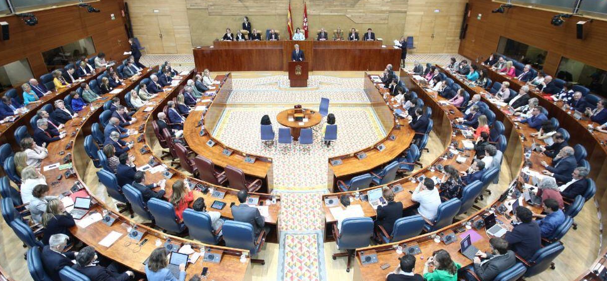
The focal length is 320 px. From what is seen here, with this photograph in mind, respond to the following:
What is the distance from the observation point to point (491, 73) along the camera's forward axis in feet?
45.1

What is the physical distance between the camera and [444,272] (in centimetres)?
417

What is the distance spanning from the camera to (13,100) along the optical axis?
10.1m

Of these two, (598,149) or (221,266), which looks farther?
(598,149)

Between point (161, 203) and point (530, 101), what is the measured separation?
1044 cm

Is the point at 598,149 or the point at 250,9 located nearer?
the point at 598,149

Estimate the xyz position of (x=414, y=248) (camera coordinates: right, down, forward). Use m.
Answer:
(1.78, 1.74, 5.07)

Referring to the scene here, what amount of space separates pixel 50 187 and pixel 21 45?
9.13 m

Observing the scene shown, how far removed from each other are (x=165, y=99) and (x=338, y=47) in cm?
983

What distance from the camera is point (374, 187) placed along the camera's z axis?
6.49 meters

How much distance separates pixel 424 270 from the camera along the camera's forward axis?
15.2 ft

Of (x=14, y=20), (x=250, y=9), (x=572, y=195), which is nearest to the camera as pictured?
(x=572, y=195)

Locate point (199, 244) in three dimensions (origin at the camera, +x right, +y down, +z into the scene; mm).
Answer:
(-1688, 1678, 5095)

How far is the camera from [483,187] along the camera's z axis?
22.5ft

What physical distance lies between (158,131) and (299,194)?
15.5 ft

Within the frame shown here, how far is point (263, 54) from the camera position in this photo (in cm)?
1753

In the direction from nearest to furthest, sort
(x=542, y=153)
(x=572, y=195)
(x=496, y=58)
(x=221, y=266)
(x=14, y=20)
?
(x=221, y=266), (x=572, y=195), (x=542, y=153), (x=14, y=20), (x=496, y=58)

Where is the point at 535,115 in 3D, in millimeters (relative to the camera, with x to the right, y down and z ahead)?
(6582, -723, 8978)

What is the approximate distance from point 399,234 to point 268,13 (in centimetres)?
1758

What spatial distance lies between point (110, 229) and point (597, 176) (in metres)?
10.8

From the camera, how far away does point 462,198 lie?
620 centimetres

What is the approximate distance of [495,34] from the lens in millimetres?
17389

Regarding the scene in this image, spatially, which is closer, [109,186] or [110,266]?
[110,266]
